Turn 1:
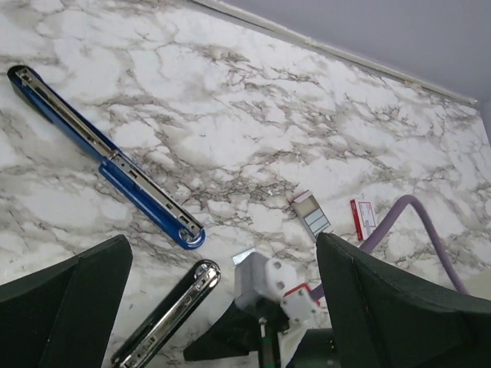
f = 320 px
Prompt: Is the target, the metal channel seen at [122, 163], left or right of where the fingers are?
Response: The metal channel seen at [122, 163]? left.

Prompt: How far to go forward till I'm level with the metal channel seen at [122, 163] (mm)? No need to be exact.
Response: Approx. 188 mm.

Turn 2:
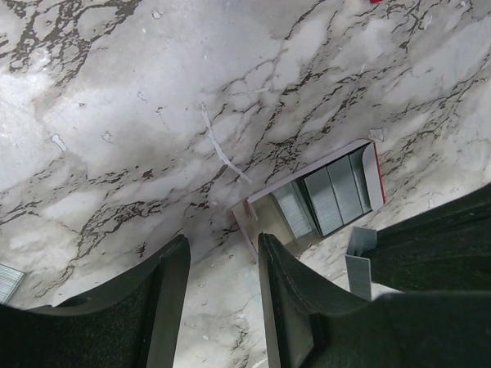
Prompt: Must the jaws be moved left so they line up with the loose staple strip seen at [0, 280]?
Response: yes

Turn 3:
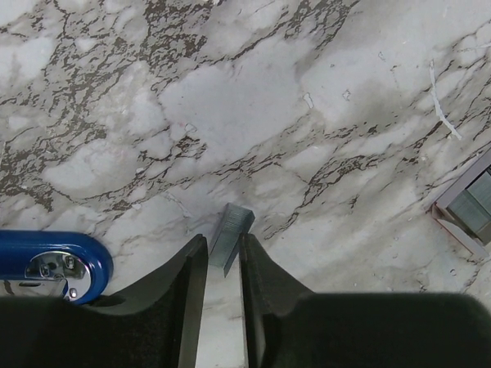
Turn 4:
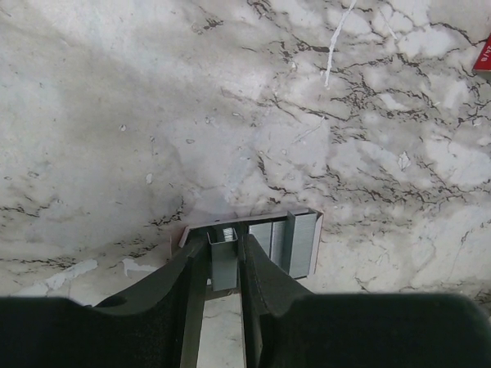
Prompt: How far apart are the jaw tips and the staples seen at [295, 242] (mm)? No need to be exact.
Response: Close to 41 mm.

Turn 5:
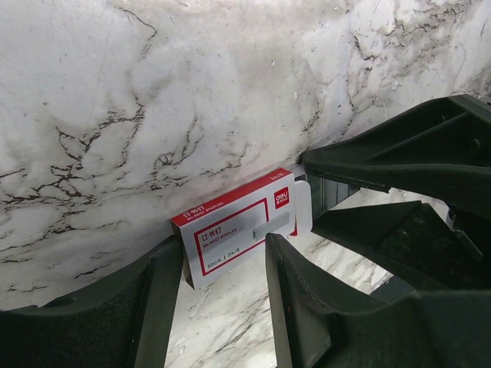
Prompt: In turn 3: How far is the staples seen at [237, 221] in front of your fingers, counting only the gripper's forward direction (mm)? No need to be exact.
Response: About 11 mm.

